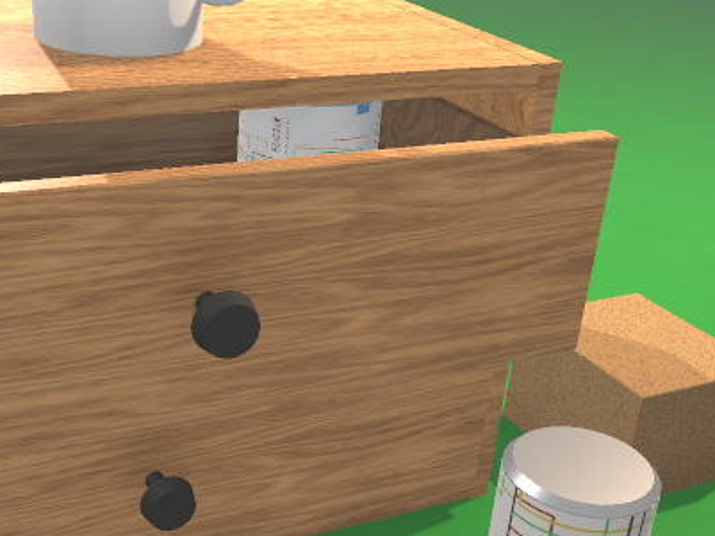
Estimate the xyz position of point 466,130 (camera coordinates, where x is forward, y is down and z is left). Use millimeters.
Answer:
(616, -74, -59)

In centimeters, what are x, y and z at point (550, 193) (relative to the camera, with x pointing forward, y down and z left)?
(52.0, -3.4, -8.8)

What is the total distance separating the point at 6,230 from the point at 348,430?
0.847 feet

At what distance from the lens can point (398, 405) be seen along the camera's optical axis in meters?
0.613

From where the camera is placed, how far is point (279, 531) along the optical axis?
0.608 meters

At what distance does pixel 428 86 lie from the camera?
0.554 meters

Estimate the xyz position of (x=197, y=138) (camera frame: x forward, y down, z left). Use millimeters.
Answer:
(638, -75, 92)

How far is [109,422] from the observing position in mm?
454

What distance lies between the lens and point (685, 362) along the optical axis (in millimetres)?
709

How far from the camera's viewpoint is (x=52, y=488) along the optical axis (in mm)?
526

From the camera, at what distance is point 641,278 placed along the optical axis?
3.395 feet

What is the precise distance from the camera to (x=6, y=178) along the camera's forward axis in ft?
1.943

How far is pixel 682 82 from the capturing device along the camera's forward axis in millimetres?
1761
